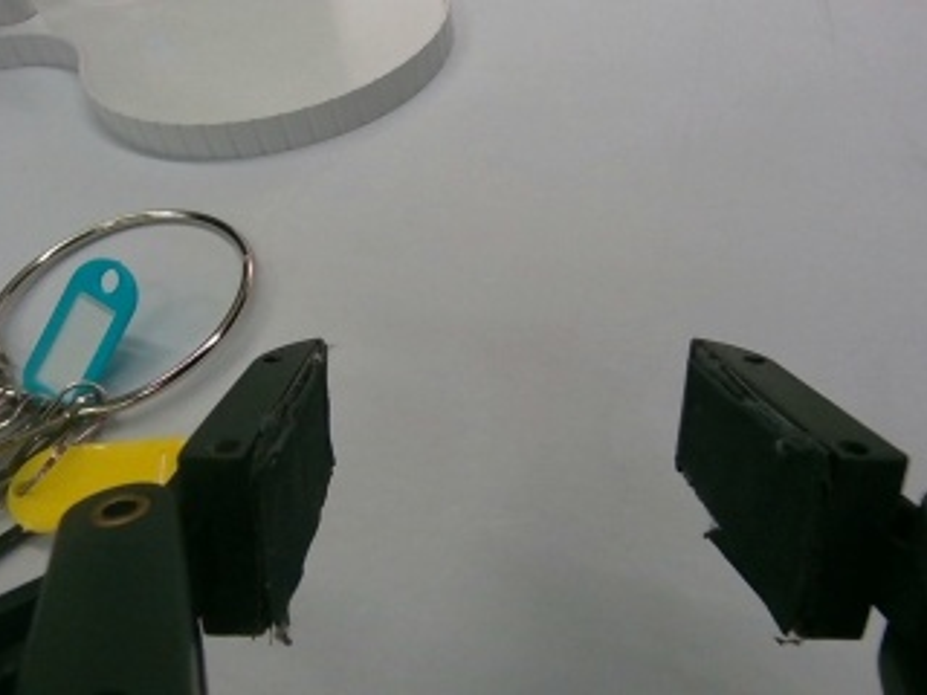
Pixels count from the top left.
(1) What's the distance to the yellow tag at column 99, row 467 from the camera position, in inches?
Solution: 6.3 in
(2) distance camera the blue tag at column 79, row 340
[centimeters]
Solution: 17.8 cm
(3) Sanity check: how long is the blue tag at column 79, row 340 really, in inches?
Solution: 1.7 in
